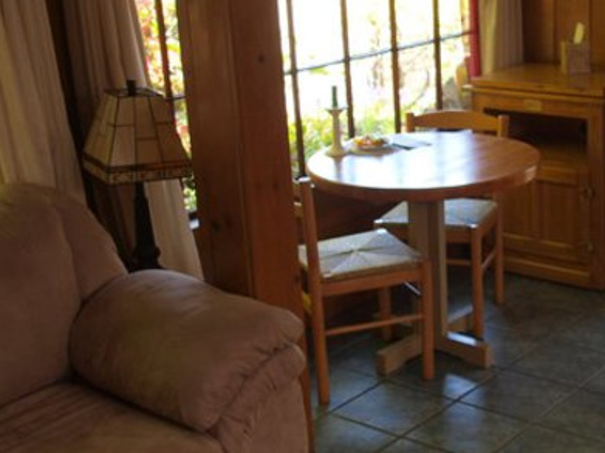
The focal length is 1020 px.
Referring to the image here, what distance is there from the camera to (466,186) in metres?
3.40

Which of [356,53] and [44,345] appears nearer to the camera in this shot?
[44,345]

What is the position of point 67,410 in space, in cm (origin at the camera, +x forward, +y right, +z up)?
(262, -58, -46)

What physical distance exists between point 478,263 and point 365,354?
1.84 ft

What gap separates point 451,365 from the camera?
3768 millimetres

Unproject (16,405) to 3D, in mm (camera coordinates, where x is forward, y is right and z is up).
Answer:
(2681, -715, -453)

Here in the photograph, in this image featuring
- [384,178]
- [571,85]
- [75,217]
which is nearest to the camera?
[75,217]

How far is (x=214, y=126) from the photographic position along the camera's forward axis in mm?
2748

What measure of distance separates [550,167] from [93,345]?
2.34 meters

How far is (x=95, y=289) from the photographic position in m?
2.92

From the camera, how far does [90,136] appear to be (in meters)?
3.16

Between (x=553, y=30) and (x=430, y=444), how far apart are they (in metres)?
2.41

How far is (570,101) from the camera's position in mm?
4216

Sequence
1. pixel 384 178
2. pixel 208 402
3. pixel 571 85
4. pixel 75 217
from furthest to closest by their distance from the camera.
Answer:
1. pixel 571 85
2. pixel 384 178
3. pixel 75 217
4. pixel 208 402

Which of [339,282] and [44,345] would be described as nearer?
[44,345]

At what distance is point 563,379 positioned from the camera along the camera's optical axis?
11.7 feet

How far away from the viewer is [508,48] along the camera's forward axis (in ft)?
15.7

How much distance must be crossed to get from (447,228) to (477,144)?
0.35m

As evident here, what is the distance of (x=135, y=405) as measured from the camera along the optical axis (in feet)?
8.59

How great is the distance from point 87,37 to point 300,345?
1152mm

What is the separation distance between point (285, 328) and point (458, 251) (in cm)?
227

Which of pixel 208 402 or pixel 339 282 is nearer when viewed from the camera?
pixel 208 402

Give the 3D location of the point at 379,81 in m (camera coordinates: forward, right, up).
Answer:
(4.44, 0.34, 0.63)
